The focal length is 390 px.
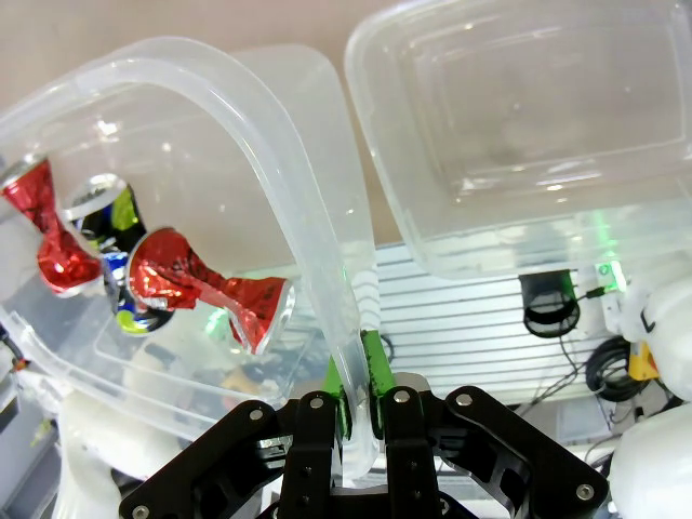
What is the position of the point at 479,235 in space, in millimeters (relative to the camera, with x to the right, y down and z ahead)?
(137, -34, 386)

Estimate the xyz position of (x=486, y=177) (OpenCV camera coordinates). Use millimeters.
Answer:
(132, -85, 350)

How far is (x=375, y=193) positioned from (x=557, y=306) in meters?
0.301

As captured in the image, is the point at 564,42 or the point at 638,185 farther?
the point at 638,185

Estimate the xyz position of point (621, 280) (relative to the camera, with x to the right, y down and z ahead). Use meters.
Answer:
(0.359, 0.016, 0.427)

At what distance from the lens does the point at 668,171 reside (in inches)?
11.05

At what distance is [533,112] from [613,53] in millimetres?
97

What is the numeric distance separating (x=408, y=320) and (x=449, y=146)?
38.9 cm

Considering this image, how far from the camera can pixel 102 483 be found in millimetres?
505

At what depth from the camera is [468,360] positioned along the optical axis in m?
0.691

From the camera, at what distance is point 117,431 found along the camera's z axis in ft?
1.660

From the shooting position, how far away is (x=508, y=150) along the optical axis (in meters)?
0.328

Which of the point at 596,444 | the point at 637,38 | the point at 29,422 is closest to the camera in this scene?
the point at 637,38

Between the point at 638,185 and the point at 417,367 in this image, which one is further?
the point at 417,367

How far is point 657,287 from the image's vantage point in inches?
13.73

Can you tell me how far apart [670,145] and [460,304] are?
1.368ft

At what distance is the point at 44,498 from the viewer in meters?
3.443

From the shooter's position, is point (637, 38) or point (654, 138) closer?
point (637, 38)

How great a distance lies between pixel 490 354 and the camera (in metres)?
0.669

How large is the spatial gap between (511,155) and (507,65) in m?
0.083

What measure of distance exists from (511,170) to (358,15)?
0.197m

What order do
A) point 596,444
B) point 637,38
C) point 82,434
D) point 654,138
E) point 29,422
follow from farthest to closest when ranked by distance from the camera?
point 29,422 → point 596,444 → point 82,434 → point 654,138 → point 637,38

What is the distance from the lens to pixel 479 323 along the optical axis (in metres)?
0.636
